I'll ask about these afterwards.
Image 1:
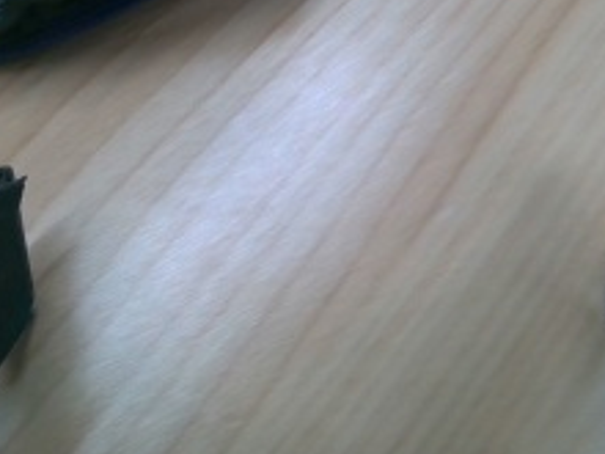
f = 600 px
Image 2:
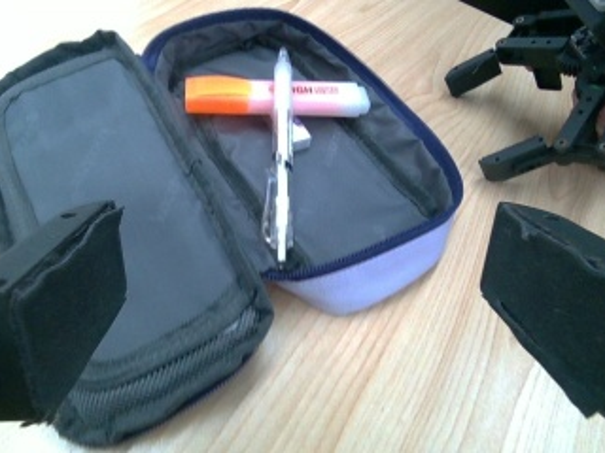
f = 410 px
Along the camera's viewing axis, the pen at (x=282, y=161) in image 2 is 23.4 cm out.
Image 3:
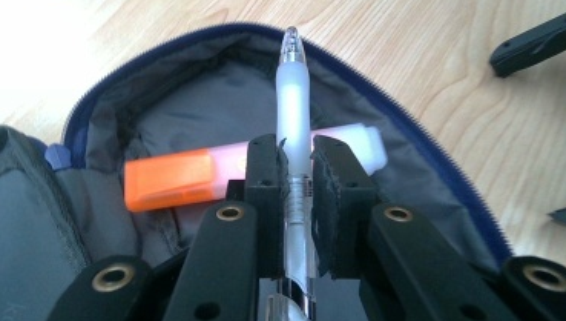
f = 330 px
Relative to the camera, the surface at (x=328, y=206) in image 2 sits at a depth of 24.6 cm.
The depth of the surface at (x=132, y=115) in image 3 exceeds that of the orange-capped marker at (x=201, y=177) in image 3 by 3.4 cm.
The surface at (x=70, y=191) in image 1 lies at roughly 10.3 cm from the camera.
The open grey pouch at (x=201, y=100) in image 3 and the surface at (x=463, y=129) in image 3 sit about 15.2 cm from each other.
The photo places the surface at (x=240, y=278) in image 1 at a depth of 10.0 cm.
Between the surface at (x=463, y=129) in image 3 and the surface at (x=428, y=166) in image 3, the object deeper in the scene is the surface at (x=463, y=129) in image 3.
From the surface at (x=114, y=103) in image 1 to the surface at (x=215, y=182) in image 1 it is 2.5 cm.
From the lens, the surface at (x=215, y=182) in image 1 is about 10.5 cm away.
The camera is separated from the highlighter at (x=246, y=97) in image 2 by 25.6 cm.
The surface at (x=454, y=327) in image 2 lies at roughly 22.7 cm from the camera.
